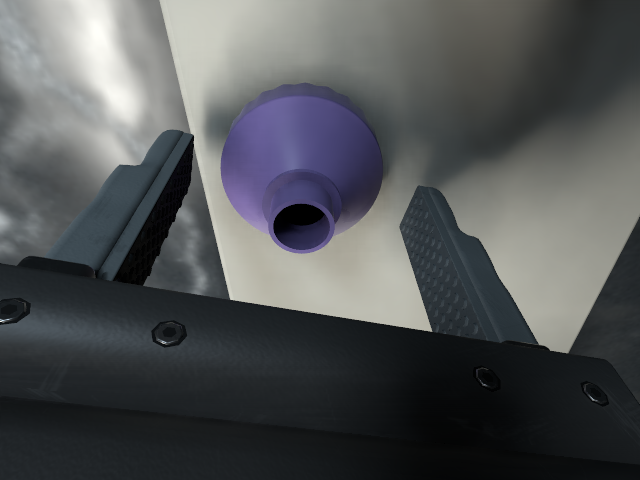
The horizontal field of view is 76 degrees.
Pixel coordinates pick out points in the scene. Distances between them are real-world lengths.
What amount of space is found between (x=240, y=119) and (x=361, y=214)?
5.8 centimetres

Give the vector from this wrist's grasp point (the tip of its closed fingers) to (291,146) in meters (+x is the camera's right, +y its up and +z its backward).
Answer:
(-0.004, 0.010, 0.017)

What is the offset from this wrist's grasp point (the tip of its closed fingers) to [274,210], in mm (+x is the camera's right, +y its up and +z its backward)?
(-8, -12, 26)

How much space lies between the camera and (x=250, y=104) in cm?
14.8

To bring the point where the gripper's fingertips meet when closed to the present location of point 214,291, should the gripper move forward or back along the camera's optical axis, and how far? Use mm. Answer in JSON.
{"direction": "forward", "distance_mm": 70}

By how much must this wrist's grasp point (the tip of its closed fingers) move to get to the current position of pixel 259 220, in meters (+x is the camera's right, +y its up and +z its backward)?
(-0.017, -0.014, -0.001)

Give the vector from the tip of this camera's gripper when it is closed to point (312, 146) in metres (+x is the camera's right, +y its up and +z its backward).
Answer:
(0.003, 0.010, 0.017)

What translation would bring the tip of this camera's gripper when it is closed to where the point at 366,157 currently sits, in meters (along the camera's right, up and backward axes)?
(0.022, 0.009, 0.006)

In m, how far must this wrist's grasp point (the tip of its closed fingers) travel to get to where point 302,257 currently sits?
0.06

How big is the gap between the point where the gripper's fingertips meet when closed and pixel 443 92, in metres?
0.06

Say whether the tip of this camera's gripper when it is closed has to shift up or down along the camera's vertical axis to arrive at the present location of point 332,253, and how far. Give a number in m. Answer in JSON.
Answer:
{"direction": "down", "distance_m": 0.027}

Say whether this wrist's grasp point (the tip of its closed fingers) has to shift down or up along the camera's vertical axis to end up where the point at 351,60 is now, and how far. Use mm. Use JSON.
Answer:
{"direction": "up", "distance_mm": 43}

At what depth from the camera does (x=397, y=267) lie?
0.20 meters

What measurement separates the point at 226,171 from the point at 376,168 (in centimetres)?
5.5

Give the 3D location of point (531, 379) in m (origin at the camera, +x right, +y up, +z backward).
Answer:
(0.036, -0.024, -0.069)

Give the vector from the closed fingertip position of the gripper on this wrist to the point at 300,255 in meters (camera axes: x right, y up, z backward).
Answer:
(-0.004, -0.028, -0.046)

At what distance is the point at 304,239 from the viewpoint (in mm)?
139

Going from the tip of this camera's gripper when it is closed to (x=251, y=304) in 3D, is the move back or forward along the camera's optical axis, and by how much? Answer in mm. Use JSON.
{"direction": "back", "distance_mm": 85}

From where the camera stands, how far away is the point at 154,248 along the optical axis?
0.11 metres

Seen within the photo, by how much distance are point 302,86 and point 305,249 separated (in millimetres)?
59
